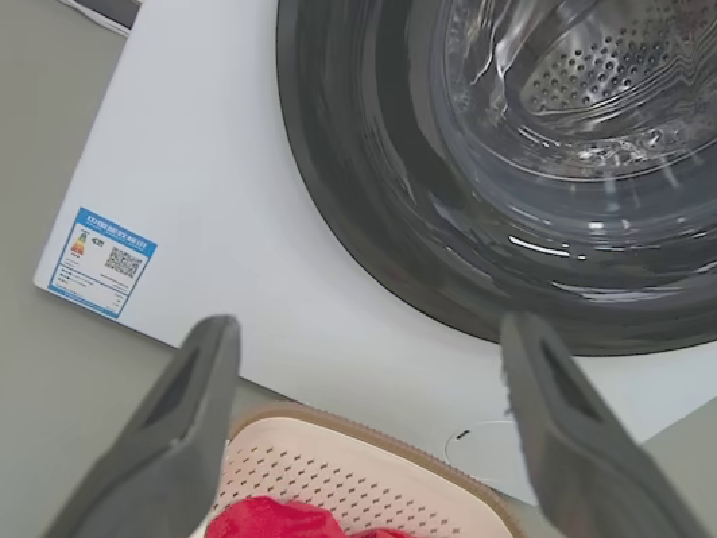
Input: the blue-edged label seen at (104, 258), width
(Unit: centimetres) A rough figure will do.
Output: 7 cm
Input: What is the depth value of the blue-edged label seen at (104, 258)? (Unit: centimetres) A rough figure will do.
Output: 57 cm
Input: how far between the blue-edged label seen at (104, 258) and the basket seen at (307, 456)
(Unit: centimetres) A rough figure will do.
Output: 24 cm
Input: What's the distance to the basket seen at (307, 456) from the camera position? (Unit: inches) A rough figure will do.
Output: 22 in
